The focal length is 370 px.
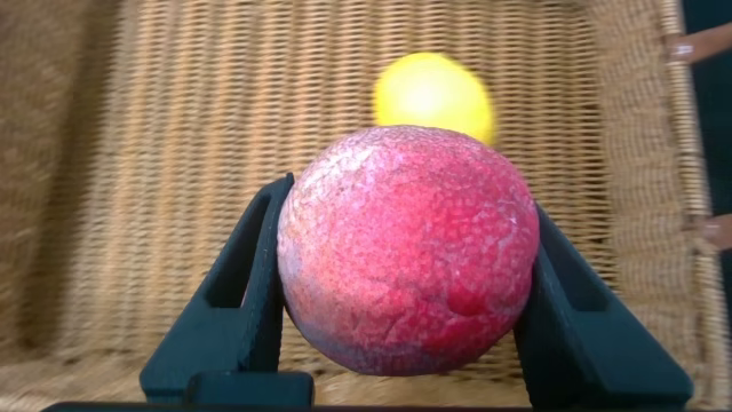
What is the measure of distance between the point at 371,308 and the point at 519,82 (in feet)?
0.833

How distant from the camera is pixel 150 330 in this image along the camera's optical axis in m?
0.231

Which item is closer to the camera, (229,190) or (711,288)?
(711,288)

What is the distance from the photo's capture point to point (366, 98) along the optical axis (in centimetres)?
26.9

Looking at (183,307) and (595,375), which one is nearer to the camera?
(595,375)

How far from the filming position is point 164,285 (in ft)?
0.778

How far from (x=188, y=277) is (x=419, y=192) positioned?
0.669 feet

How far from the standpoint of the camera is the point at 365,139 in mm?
100

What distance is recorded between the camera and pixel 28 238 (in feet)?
0.747

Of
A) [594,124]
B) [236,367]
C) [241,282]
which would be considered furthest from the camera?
[594,124]

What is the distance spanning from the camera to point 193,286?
0.780 ft

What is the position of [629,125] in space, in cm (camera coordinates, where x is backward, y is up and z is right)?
(-24.5, 5.6, 17.7)

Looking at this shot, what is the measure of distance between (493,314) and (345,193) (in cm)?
4.4

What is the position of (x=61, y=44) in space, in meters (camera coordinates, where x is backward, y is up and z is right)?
(-0.245, 0.111, -0.202)

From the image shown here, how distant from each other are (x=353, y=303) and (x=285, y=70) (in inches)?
9.06

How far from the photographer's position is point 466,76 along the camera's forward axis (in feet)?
0.684

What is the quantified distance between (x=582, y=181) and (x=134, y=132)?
31.7cm

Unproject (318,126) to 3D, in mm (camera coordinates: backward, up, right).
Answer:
(-263, 59, -32)

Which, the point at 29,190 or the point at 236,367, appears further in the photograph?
the point at 29,190

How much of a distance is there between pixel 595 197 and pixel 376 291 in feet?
0.798

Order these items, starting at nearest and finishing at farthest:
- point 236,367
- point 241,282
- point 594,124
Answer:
point 236,367, point 241,282, point 594,124

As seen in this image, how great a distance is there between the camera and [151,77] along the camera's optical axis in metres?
0.264

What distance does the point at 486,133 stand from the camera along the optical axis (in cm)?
21.0
